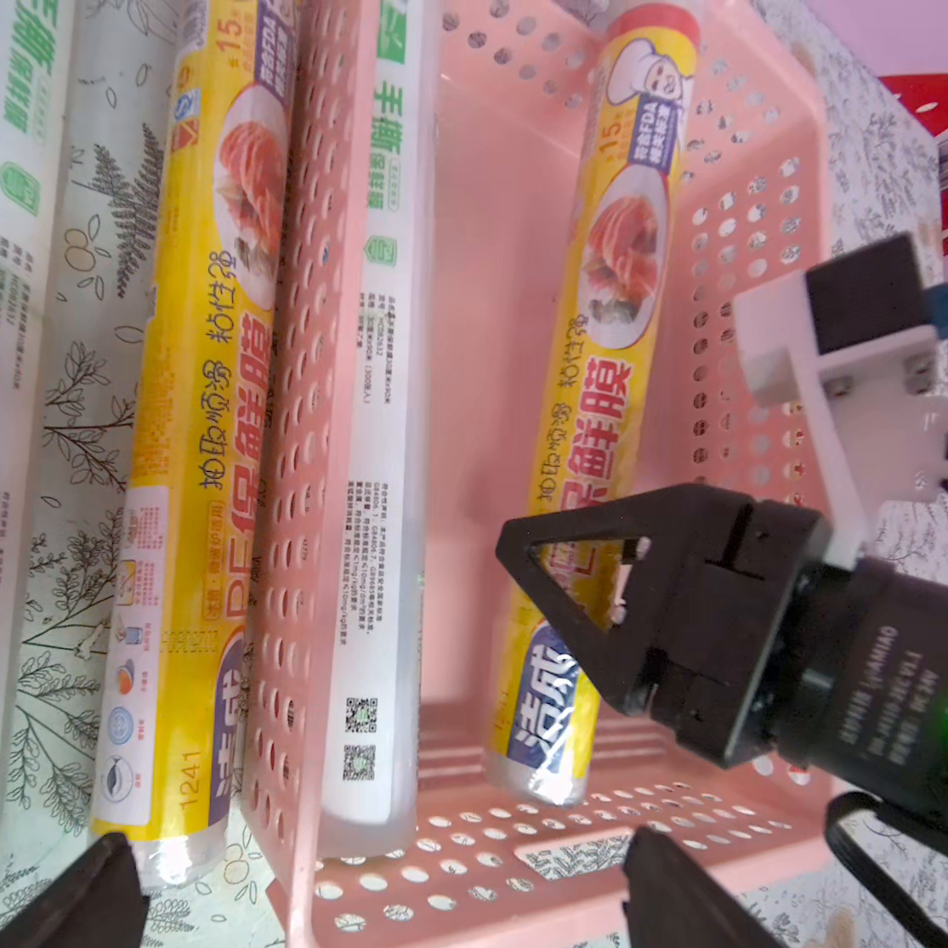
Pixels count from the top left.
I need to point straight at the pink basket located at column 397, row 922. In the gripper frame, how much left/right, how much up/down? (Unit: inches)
right by 0.1 in and down by 2.7 in
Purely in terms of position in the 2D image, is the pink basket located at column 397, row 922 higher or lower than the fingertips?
lower
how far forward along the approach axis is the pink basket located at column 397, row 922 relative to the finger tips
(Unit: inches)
1.1 in
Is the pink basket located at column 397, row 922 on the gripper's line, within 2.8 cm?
no
